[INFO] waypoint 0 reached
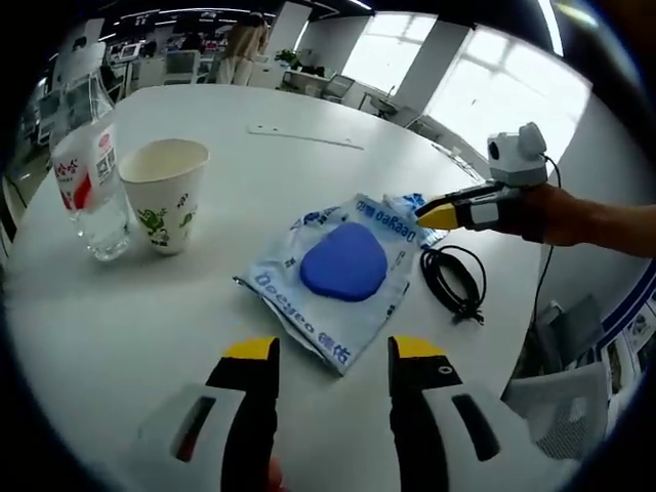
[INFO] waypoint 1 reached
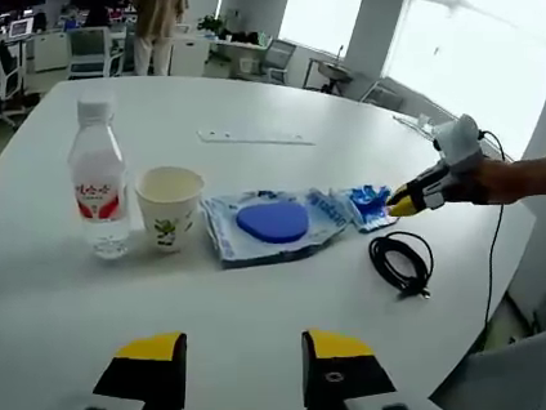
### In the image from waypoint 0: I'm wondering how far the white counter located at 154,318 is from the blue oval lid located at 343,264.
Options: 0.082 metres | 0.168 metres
0.168 metres

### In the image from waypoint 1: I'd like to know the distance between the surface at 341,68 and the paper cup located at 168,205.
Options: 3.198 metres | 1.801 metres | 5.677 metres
3.198 metres

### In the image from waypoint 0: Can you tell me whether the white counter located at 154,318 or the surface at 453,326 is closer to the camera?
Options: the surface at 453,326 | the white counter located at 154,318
the white counter located at 154,318

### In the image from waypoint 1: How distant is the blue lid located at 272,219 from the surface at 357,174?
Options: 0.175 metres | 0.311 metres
0.311 metres

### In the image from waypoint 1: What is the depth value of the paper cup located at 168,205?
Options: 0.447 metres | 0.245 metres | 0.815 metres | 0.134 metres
0.245 metres

